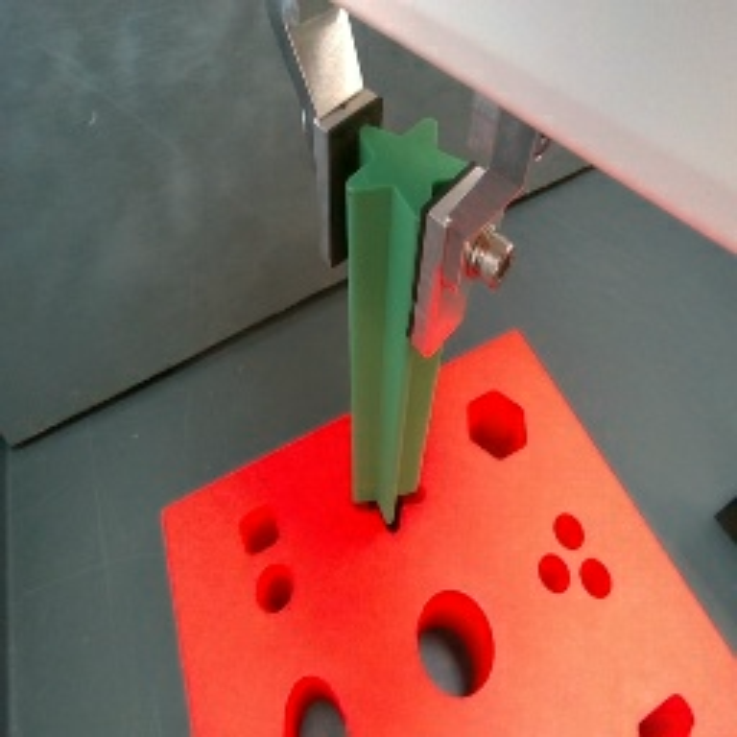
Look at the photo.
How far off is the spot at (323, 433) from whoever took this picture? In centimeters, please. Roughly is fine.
26 cm
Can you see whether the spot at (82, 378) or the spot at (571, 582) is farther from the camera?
The spot at (82, 378)
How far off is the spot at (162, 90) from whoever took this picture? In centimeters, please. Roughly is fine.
32 cm
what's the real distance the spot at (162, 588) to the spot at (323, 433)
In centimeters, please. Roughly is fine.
12 cm
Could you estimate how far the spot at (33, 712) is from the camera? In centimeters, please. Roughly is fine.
24 cm
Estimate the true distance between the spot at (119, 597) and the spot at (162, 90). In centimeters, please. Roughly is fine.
26 cm
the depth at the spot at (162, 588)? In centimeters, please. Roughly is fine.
27 cm
